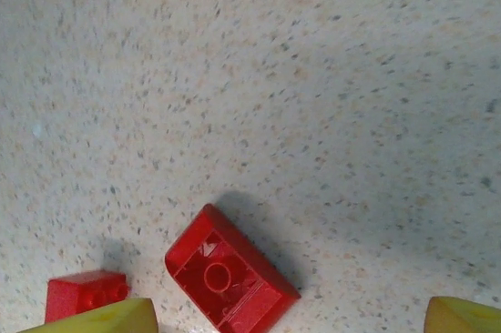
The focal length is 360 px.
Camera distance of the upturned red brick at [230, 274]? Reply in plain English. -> Measured from the camera, the upturned red brick at [230, 274] is 6.1 in away.
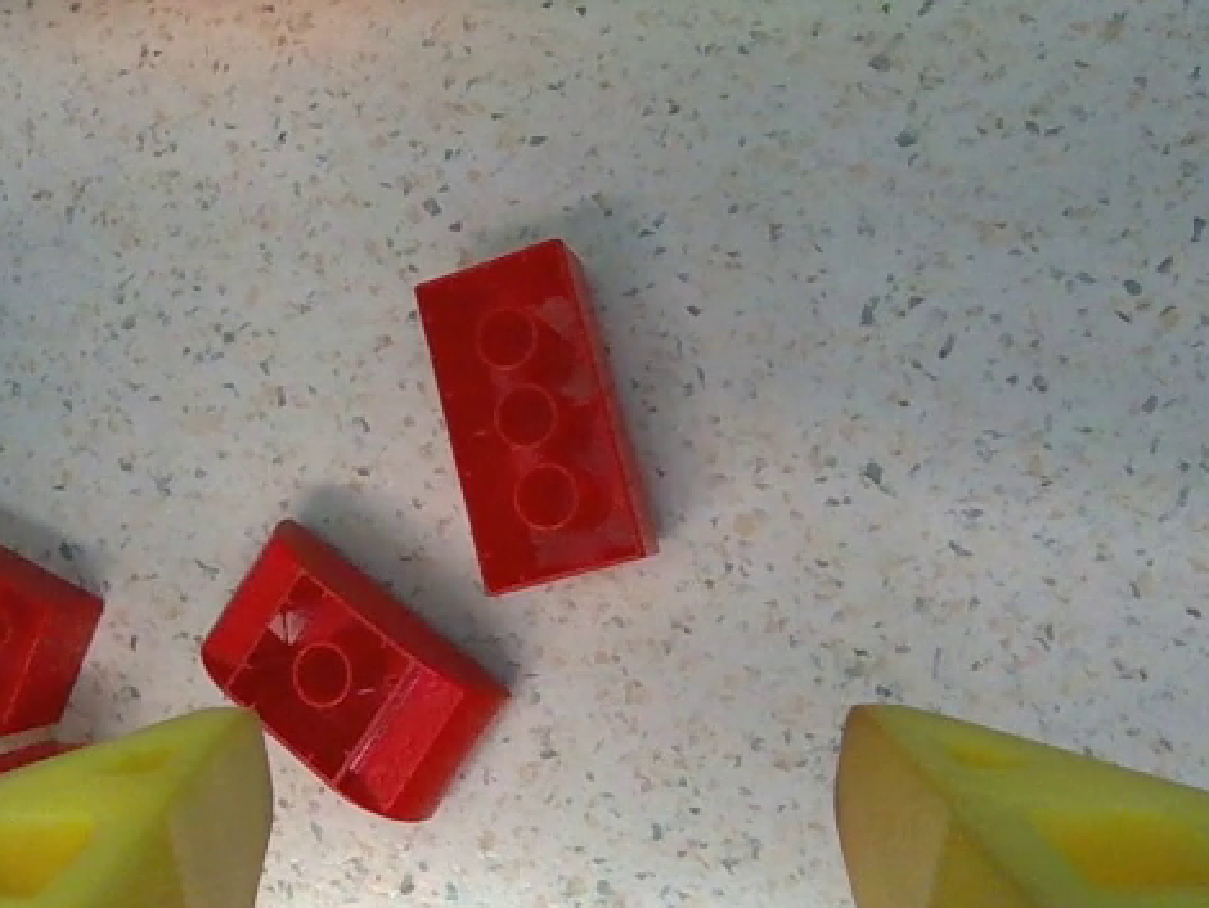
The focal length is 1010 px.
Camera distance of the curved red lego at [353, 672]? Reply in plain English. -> Measured from the camera, the curved red lego at [353, 672] is 7.9 in away.
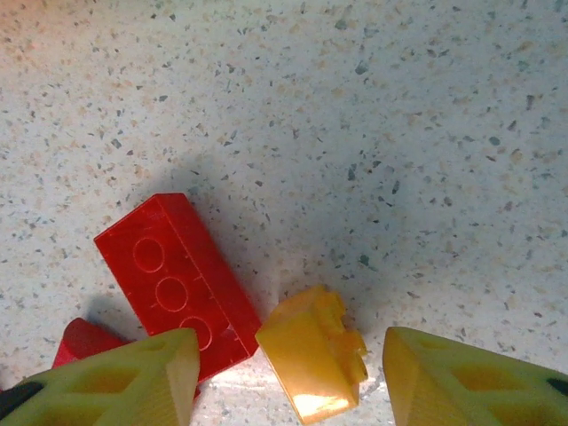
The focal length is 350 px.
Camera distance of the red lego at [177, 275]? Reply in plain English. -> Measured from the camera, the red lego at [177, 275] is 4.7 in away.
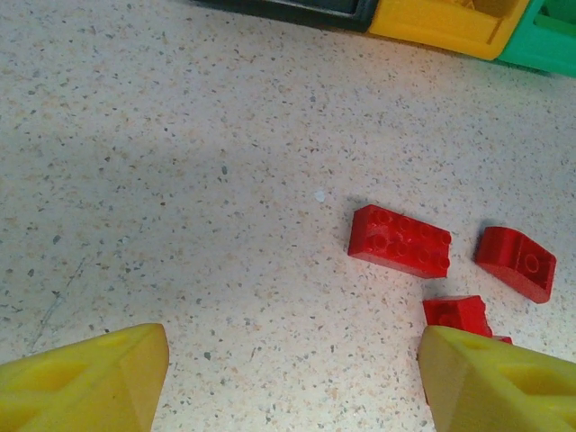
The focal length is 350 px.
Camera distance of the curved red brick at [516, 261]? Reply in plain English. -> Measured from the camera, the curved red brick at [516, 261] is 9.5 in away.
